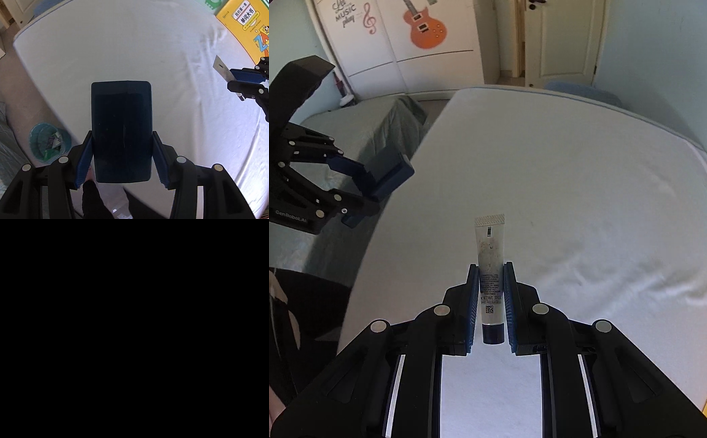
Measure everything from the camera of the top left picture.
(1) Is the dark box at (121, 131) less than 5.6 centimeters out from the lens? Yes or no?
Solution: no
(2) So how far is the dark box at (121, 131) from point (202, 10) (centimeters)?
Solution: 53.7 centimeters
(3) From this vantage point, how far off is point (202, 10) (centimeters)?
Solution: 34.3 centimeters
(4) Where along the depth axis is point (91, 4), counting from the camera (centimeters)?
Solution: 25.2 centimeters
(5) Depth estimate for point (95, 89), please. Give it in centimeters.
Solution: 10.0 centimeters
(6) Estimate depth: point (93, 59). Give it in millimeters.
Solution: 220 millimeters
